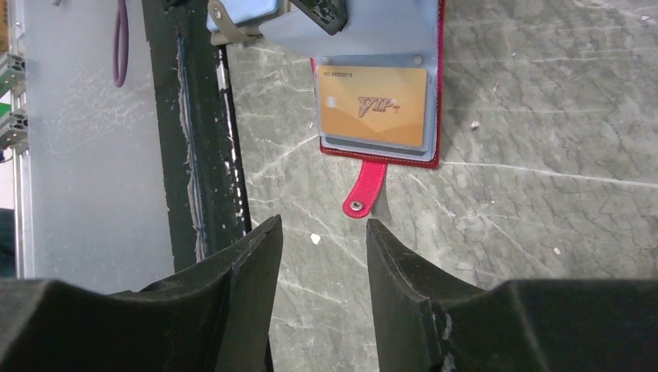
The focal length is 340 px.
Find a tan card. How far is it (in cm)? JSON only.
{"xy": [371, 97], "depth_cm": 24.9}
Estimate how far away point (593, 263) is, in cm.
20.4
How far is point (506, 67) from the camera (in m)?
0.234
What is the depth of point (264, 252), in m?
0.112
